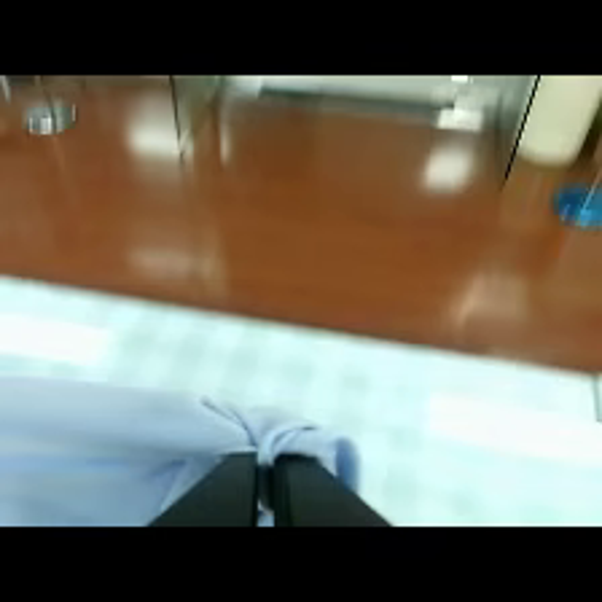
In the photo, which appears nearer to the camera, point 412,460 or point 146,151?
point 412,460

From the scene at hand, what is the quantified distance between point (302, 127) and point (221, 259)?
423mm

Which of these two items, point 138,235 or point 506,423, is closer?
point 506,423

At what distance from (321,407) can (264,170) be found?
542 millimetres

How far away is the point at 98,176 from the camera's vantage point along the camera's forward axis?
116.0 cm

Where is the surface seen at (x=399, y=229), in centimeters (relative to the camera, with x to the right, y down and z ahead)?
(23.2, -17.7, 103.9)

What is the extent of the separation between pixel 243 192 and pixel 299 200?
0.105m

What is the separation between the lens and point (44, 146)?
1.227 metres

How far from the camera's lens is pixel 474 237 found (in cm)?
102.3

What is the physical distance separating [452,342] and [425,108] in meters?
0.648

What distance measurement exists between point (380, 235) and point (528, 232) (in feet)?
0.807

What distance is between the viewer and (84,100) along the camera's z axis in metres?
1.341

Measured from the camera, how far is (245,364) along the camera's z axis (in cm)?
85.8

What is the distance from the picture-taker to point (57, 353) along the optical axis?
0.875 metres

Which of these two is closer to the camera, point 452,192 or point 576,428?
point 576,428

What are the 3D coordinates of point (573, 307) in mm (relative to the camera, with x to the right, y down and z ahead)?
(462, -40, 913)

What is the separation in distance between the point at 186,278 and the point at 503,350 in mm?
482

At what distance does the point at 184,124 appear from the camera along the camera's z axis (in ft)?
4.145

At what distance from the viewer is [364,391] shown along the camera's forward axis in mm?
824

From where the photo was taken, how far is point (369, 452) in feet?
2.488

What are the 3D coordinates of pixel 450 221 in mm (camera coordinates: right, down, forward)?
(322, -193, 1051)
